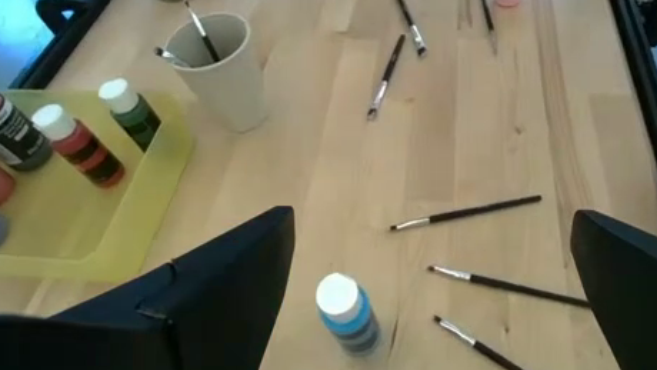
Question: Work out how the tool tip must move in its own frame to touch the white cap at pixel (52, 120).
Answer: The fingertips will meet the white cap at pixel (52, 120) after a gripper-frame move of 31.2 centimetres to the left, 6.2 centimetres down and 29.5 centimetres forward.

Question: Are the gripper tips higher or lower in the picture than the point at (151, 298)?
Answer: The gripper tips are higher in the picture.

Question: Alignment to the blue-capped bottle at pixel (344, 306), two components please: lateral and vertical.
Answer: Just 3.8 centimetres to the left and 13.4 centimetres down.

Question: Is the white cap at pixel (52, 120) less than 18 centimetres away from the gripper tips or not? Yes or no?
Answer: no

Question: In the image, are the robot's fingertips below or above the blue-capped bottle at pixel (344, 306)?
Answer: The robot's fingertips appear above the blue-capped bottle at pixel (344, 306) in the image.

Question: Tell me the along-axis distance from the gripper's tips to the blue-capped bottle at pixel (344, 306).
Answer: About 13.8 centimetres along the axis.

